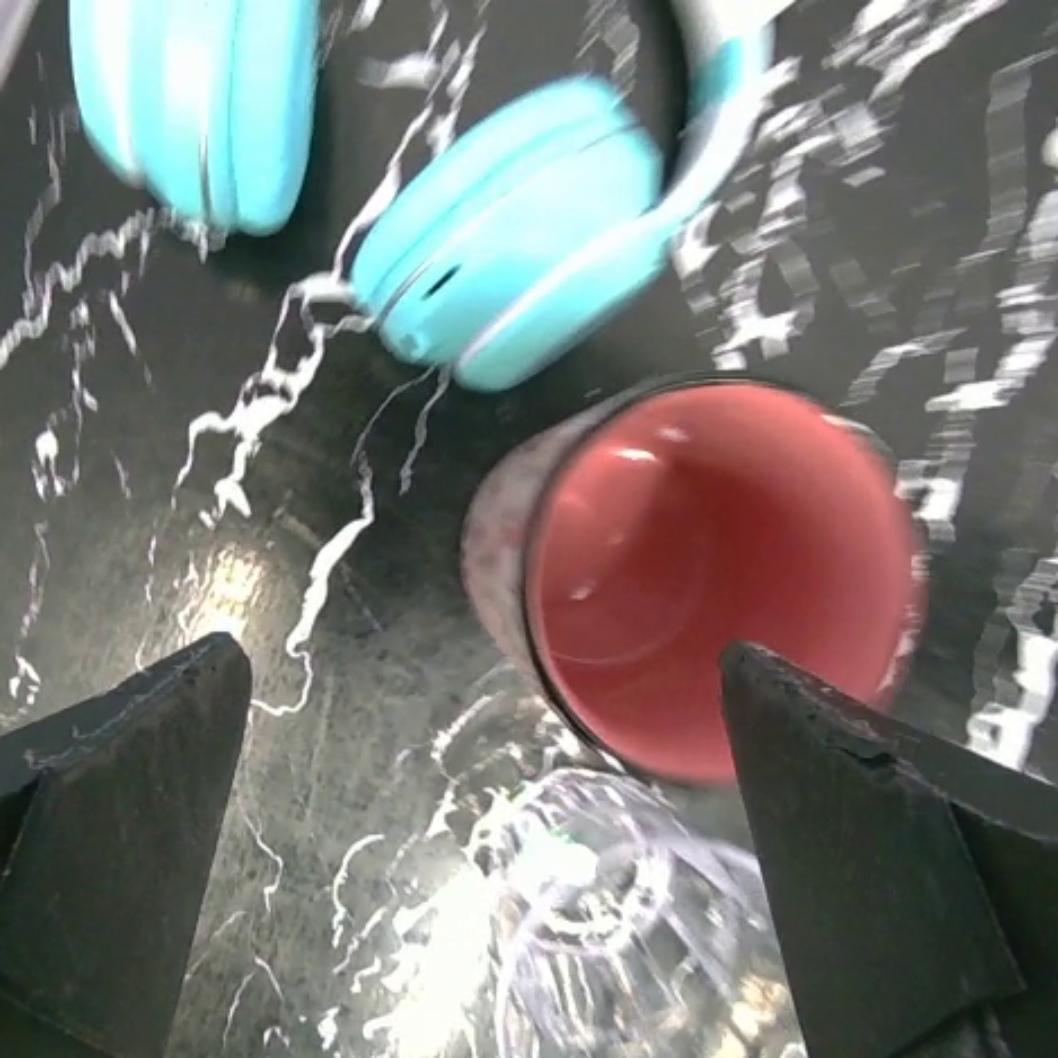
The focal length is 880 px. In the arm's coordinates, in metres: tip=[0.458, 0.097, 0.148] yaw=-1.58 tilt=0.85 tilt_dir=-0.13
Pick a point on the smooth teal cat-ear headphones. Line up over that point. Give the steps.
Smooth teal cat-ear headphones: at (544, 219)
Spot straight below the gripper: (432, 597)
Error right in the image ≈ 0.020 m
Error up in the image ≈ 0.097 m
Image right, in the arm's axes = (cos(yaw), sin(yaw)) = (cos(-1.58), sin(-1.58)) = (-0.009, -1.000)
Image up, in the arm's axes = (-sin(yaw), cos(yaw)) = (1.000, -0.009)
Move = error right × image right + error up × image up = 0.020 × (-0.009, -1.000) + 0.097 × (1.000, -0.009) = (0.097, -0.021) m
Target = tip + move = (0.458, 0.097) + (0.097, -0.021) = (0.555, 0.076) m
Distance to move = √(0.097² + (-0.021)²) = 0.099 m
Lined up already (within 0.02 m)? 0.099 ≥ 0.02, so no
